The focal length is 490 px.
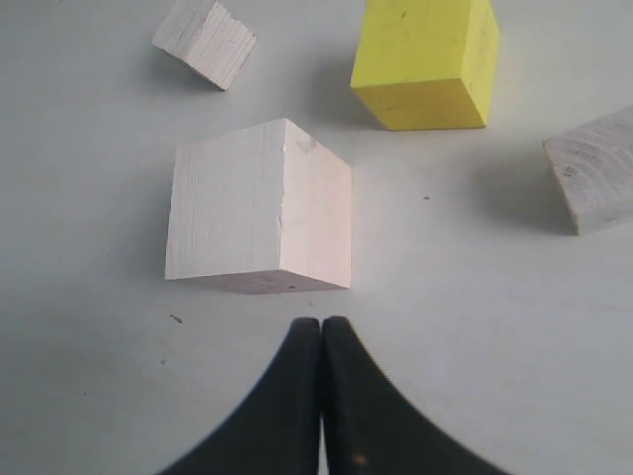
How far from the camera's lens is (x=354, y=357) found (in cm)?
9.5

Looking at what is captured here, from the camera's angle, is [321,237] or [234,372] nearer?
[321,237]

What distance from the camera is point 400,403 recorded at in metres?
0.08

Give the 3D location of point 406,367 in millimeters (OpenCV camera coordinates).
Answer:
(51, 82, 270)

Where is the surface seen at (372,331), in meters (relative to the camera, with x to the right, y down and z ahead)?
(0.034, 0.066, 0.285)

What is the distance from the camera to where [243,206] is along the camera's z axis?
25.5 centimetres

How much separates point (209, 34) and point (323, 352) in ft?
1.04

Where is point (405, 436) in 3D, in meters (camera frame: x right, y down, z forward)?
(0.013, 0.031, 0.069)

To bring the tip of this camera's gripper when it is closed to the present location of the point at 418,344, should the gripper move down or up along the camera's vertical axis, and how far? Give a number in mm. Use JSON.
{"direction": "down", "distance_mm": 36}

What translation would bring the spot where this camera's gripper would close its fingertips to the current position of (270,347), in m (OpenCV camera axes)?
(-0.030, 0.050, 0.197)

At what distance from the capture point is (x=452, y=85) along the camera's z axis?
239mm

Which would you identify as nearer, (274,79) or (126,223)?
(274,79)

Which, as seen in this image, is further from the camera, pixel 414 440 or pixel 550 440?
pixel 550 440

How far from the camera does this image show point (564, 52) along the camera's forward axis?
10.57 inches

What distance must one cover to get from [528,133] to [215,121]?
0.778 ft

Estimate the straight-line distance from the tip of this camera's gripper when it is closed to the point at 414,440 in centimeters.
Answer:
5.4

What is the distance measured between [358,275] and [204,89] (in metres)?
0.22

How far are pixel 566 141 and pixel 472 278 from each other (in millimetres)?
85

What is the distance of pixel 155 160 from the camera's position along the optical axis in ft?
1.38

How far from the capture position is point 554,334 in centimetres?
23.9

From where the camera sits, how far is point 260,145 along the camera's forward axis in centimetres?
26.0

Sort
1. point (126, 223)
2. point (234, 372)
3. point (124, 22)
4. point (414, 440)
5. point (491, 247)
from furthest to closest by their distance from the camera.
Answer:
1. point (124, 22)
2. point (126, 223)
3. point (234, 372)
4. point (491, 247)
5. point (414, 440)

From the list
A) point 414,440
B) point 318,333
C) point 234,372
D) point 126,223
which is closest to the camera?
point 414,440

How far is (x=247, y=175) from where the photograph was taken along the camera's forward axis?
25.9 cm

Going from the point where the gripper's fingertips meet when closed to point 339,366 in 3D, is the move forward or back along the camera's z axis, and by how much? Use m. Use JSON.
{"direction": "back", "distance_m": 0.029}

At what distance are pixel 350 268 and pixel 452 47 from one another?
138 millimetres

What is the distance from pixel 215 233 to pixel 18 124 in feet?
1.38
